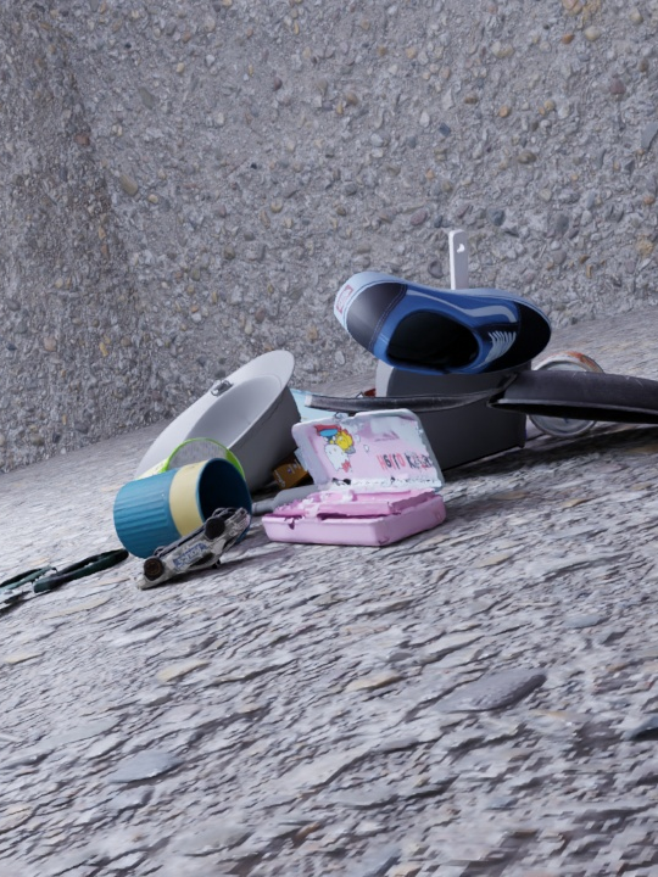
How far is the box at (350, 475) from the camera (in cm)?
94.7
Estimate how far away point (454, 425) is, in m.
1.046
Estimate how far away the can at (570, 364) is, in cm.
115.3
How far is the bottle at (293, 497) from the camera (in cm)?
109.2
